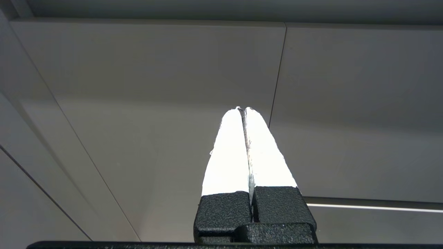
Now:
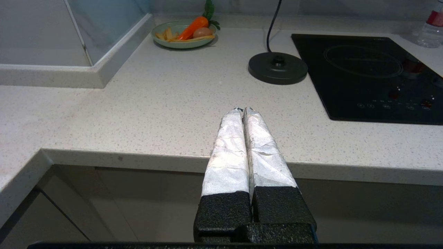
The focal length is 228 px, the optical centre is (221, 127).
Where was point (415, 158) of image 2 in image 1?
out of view
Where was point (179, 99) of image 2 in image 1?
out of view
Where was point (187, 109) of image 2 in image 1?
out of view
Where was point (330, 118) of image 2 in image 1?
out of view
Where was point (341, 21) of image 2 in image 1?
out of view
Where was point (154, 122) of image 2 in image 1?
out of view
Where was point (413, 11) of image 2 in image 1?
out of view
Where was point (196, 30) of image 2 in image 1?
out of view
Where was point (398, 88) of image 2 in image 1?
out of view
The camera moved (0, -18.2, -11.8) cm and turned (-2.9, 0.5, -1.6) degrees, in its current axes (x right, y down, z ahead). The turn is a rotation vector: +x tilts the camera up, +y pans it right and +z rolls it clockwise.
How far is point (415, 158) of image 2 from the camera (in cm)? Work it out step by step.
Same point in image 1: out of view, so can't triangulate
Depth ≈ 34.6 cm
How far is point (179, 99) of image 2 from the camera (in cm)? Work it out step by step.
Same point in image 1: out of view, so can't triangulate
Depth ≈ 45.6 cm
